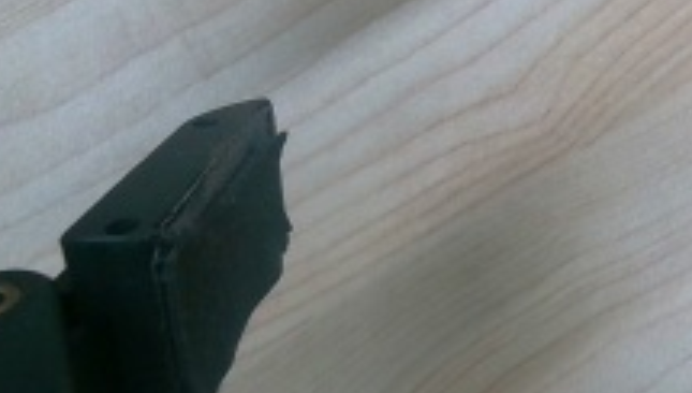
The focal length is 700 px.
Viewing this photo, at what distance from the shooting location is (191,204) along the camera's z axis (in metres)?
0.082

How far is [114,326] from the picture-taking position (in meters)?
0.079

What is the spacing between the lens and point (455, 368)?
144mm

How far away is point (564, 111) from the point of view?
14.6cm

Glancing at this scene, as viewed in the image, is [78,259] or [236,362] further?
[236,362]

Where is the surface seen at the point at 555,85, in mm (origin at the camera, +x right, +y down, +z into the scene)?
(46, -24, 147)

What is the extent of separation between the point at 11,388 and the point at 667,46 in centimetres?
13.5

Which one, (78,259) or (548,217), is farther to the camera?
(548,217)

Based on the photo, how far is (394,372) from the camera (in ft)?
0.478

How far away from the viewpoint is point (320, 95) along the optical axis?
0.154 metres

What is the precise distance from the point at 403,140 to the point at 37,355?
3.68 inches

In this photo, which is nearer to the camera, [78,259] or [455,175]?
[78,259]

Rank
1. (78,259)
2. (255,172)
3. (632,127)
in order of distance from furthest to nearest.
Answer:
(632,127) > (255,172) > (78,259)

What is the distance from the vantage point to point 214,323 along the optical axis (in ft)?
0.283

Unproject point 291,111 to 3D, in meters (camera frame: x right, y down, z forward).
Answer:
(-0.011, -0.018, 0.155)

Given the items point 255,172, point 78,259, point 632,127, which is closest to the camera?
point 78,259

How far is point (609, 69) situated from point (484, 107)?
0.029 metres

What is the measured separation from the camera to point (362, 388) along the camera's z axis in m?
0.146

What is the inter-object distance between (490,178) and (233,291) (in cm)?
7.3

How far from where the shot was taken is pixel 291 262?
0.151 metres

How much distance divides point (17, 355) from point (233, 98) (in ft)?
0.307

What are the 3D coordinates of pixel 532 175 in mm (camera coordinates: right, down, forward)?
(40, -4, 146)
